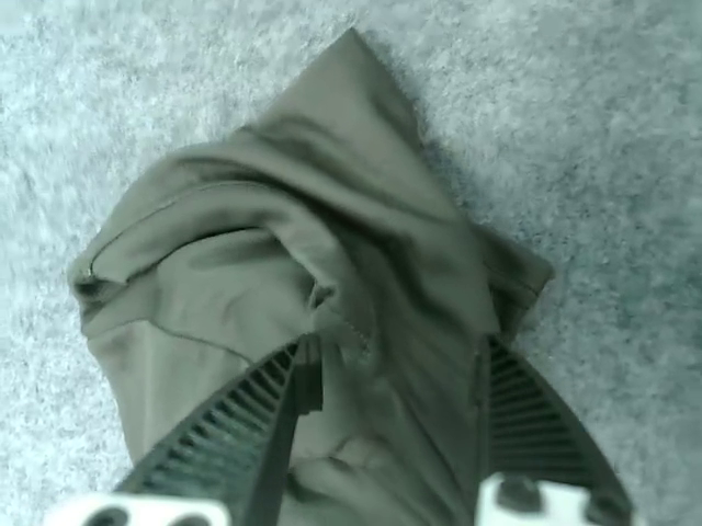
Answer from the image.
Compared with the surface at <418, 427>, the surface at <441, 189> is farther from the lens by 1 inch.
